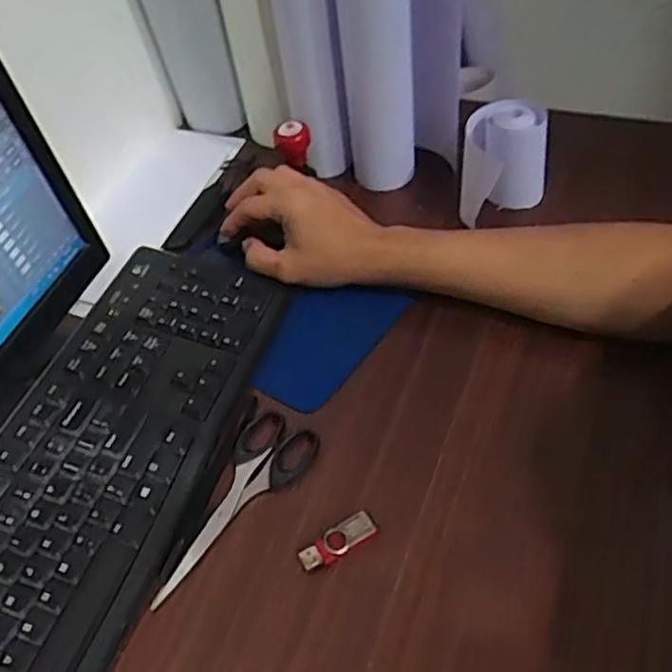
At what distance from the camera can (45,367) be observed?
53.5 centimetres

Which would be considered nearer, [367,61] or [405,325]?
[405,325]

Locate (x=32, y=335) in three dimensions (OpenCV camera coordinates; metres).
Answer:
(-0.243, 0.000, 0.549)

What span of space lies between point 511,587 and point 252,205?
0.363m

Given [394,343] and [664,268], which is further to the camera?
[394,343]

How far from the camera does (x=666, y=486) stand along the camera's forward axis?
44.2cm

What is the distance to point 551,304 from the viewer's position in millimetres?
528

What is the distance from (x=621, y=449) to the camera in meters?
0.465

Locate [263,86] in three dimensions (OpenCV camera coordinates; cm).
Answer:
(-7.6, -26.0, 71.6)

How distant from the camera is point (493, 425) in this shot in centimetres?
49.1

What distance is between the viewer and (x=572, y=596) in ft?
1.355

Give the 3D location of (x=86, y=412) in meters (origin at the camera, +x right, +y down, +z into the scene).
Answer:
(-0.184, 0.057, 0.508)

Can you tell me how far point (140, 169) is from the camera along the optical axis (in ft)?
2.603

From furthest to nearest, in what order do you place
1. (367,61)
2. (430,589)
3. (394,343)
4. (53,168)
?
(367,61), (394,343), (53,168), (430,589)

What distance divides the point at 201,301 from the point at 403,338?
17.2cm

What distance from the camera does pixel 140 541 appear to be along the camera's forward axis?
44.8 centimetres

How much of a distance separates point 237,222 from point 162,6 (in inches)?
9.82

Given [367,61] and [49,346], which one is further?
[367,61]

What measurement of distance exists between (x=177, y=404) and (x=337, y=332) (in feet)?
0.455

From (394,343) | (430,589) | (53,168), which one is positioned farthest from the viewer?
(394,343)

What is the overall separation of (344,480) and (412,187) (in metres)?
0.329

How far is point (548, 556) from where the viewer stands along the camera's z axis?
1.412 feet

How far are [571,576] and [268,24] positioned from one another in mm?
524
